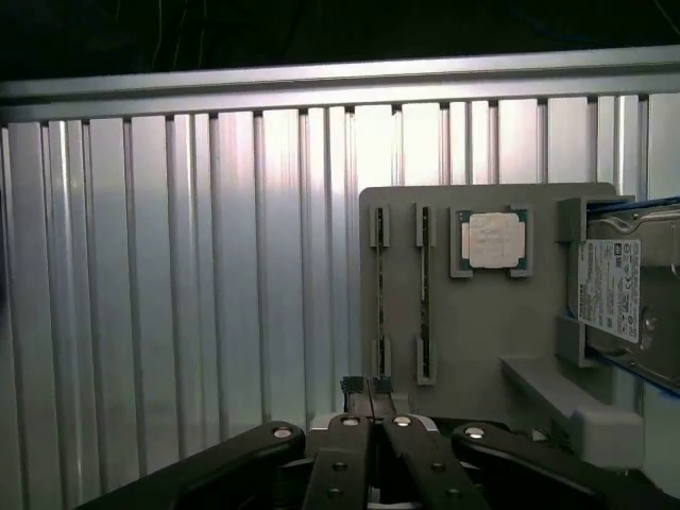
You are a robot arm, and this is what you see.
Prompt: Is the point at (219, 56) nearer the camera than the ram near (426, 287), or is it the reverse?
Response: the ram near (426, 287)

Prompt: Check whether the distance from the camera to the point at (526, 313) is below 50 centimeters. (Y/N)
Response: Y

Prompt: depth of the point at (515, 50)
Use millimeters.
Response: about 1108 millimeters

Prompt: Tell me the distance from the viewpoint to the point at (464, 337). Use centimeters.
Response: about 34.7 centimeters

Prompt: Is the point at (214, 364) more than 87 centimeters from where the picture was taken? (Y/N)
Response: N

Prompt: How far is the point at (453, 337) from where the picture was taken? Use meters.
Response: about 0.348 meters

